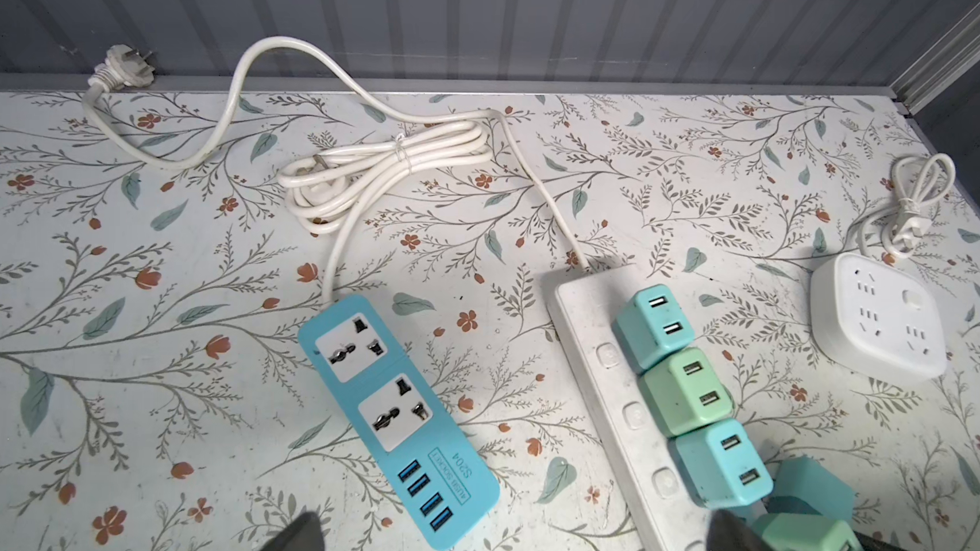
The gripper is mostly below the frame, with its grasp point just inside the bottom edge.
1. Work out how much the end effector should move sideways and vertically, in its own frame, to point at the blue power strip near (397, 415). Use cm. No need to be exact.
left: 7cm, down: 7cm
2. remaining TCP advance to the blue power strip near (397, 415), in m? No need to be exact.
0.13m
